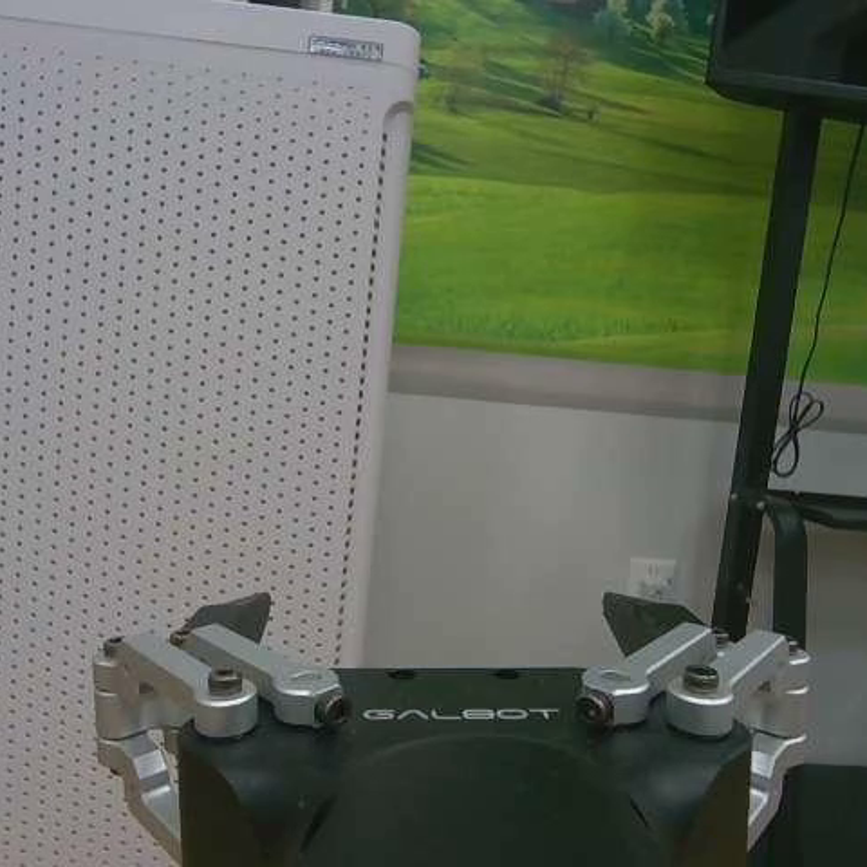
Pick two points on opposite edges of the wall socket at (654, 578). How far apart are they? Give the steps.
Actual size: about 9.1 cm
Edges: (629, 575), (678, 582)
Size in pixels = sqrt((678 - 629)^2 + (582 - 575)^2) = 49 px
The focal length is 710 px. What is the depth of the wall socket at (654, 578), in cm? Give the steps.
Depth = focal length * actual size / size in pixels = 710 * 9.1 / 49 = 131.9 cm
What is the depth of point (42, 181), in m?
0.68
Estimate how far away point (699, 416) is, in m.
1.27
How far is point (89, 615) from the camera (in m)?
0.72
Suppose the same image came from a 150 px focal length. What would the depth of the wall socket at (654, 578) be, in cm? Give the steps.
Depth = focal length * actual size / size in pixels = 150 * 9.1 / 49 = 27.9 cm
